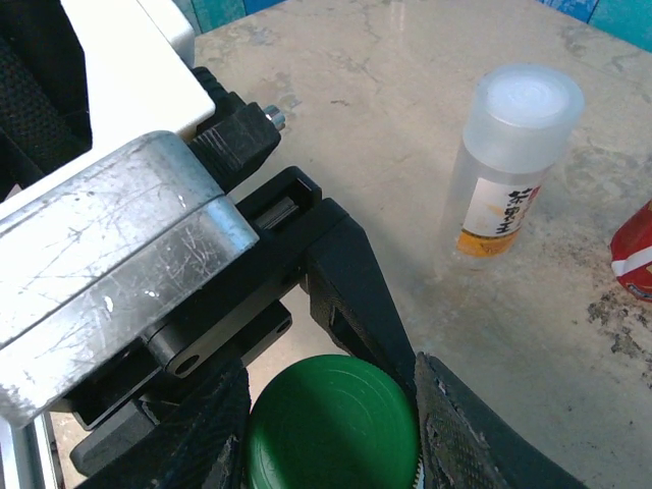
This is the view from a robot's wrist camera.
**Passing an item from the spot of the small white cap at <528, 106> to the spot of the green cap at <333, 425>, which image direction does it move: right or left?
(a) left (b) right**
(a) left

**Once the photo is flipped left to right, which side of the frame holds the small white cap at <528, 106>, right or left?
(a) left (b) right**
(a) left

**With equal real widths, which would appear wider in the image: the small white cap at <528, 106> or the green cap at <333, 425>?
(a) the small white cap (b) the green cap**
(b) the green cap

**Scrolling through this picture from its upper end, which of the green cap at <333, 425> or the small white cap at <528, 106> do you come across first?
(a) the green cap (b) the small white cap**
(b) the small white cap

